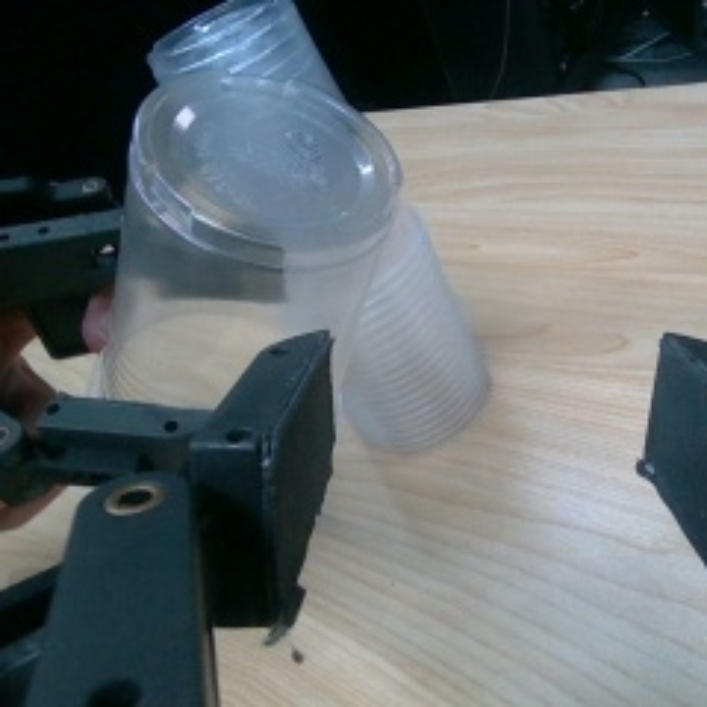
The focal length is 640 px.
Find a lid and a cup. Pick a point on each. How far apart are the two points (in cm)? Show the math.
Lid: at (263, 163), depth ~ 12.3 cm
Cup: at (248, 39), depth ~ 19.1 cm
Difference in the image plane ~ 6.2 cm
Depth difference = 19.1 - 12.3 = 6.8 cm
Distance = sqrt(difference in the image plane**2 + depth difference**2) = sqrt(6.2**2 + 6.8**2) = 9.2 cm
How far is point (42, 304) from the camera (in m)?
0.195
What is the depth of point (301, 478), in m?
0.081
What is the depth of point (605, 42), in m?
1.876
